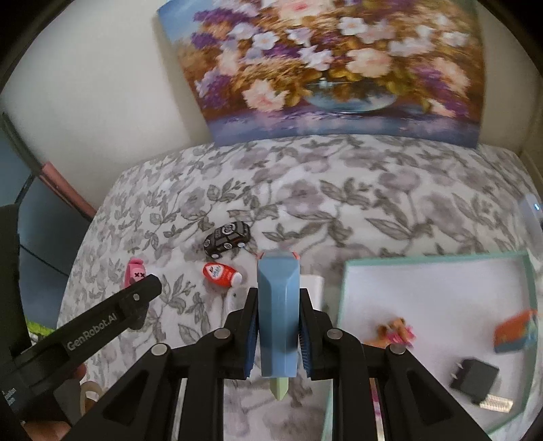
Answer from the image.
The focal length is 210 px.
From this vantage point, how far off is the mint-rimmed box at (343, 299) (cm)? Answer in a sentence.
From the lens, the mint-rimmed box at (343, 299) is about 18.8 cm away.
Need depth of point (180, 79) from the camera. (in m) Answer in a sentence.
The estimated depth of point (180, 79) from the camera is 0.360 m.
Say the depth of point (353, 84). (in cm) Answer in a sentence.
The z-distance from the camera to point (353, 84) is 26.4 cm.
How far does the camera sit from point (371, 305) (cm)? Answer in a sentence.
Point (371, 305) appears at a camera distance of 20.1 cm.
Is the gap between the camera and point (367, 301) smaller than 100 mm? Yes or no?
no
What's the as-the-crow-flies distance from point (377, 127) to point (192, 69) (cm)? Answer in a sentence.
Measured in 3D, the distance from point (377, 127) to point (192, 69) is 38.0 cm.
